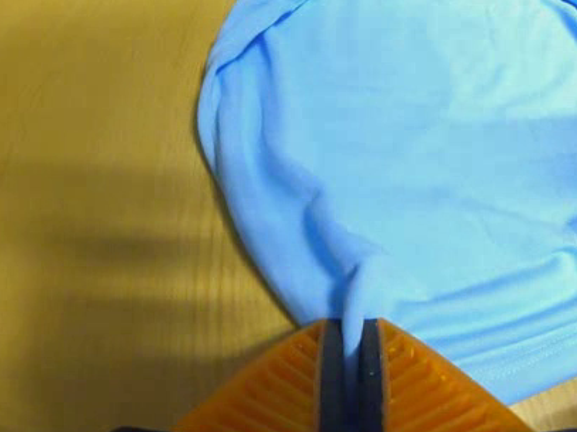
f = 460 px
**Question:** what depth is the wooden counter seen at column 19, row 133 at
Use cm. Return JSON.
**Answer:** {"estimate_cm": 21.9}

**Question:** depth from camera for the light blue shirt seen at column 430, row 133
Use cm. Return JSON.
**Answer:** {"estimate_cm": 21.2}

**Question:** From where the camera sits, does the spot at pixel column 281, row 336 lie nearer than the spot at pixel column 370, row 337? Return JSON.
**Answer:** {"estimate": false}

**Question:** I'd like the distance from the camera to the spot at pixel column 438, row 6. Use cm. Return JSON.
**Answer:** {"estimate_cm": 27.8}

**Question:** Depth-wise, the spot at pixel column 131, row 317 or the spot at pixel column 221, row 77: which comes first? Return JSON.
**Answer:** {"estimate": "spot at pixel column 131, row 317"}

**Question:** What's the camera depth reading for the spot at pixel column 454, row 160? Use cm. Return JSON.
**Answer:** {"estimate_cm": 20.2}

**Question:** Estimate the distance from the camera to the spot at pixel column 34, row 46. Use cm. Return JSON.
**Answer:** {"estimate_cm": 26.6}

**Question:** How far off is the spot at pixel column 370, row 337 from the light blue shirt seen at column 430, row 133? Use cm. Return JSON.
**Answer:** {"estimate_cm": 12.6}

